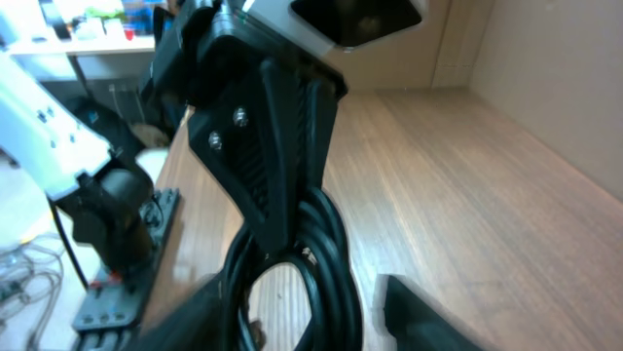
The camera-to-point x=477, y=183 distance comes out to 566 mm.
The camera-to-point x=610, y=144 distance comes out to 535 mm.
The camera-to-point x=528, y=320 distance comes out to 365 mm.
